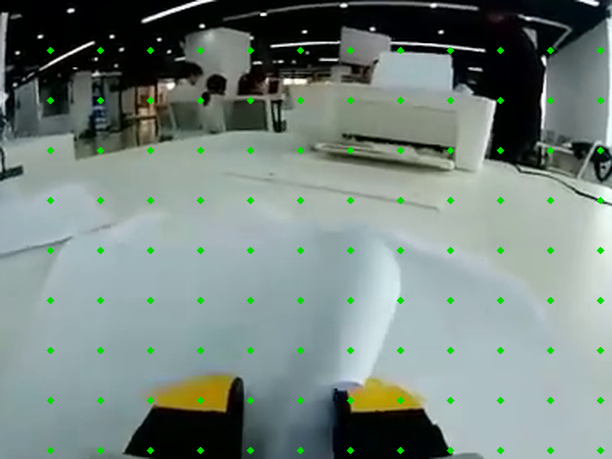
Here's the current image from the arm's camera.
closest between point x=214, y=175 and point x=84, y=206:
point x=84, y=206
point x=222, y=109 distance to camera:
262.0 centimetres
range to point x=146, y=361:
12.7 centimetres
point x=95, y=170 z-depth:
52.8 centimetres
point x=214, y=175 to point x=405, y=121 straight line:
39.7 centimetres
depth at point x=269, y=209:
33.4 centimetres
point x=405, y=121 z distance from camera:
63.9 centimetres
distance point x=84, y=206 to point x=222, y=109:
252.2 centimetres
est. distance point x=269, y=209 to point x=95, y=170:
40.8 centimetres
